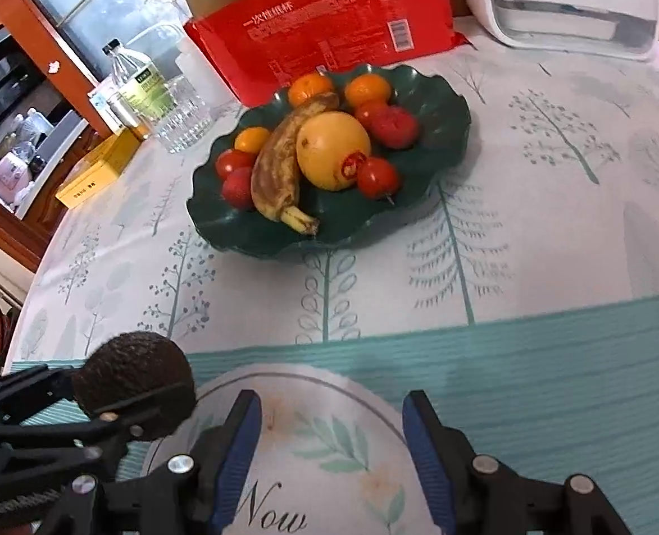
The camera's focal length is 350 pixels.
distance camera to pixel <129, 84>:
42.6 cm.
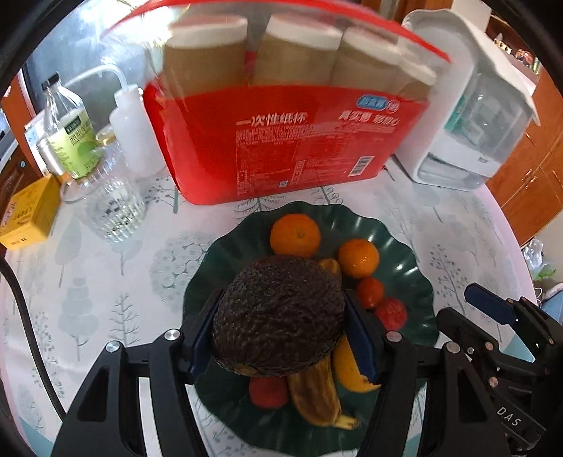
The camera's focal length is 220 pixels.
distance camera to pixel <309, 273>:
9.4 cm.
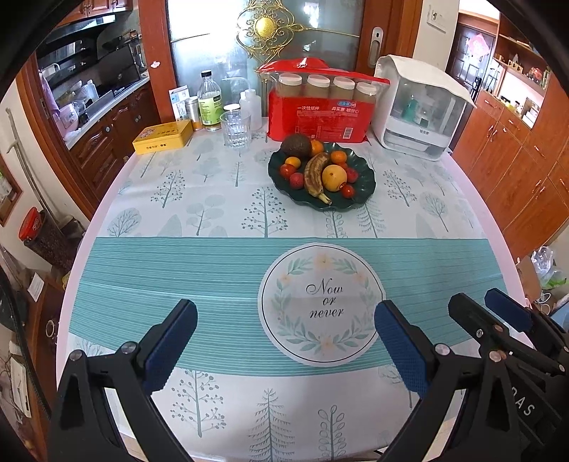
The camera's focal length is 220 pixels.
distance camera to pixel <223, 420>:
21.5 cm.
